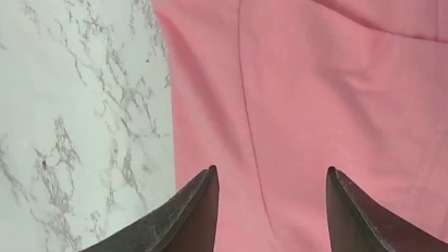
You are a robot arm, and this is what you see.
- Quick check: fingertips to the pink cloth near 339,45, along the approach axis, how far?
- 13.2 cm ahead.
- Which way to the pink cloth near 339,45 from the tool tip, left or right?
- I'm going with right.
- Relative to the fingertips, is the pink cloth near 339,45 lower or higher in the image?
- The pink cloth near 339,45 is higher in the image.
